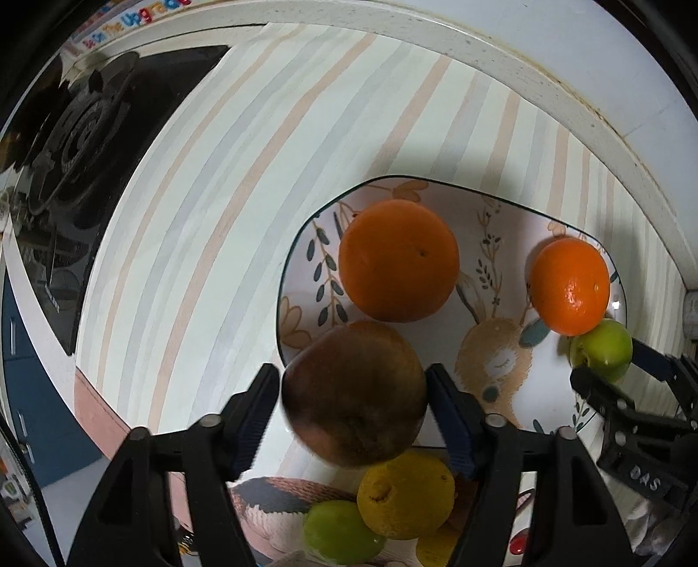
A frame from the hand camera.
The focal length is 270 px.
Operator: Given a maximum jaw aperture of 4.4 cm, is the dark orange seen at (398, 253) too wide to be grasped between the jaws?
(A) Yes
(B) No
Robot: A
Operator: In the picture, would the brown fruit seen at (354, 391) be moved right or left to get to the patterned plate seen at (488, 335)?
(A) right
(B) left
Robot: A
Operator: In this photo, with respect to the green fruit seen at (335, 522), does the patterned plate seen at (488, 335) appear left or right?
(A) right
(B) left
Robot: A
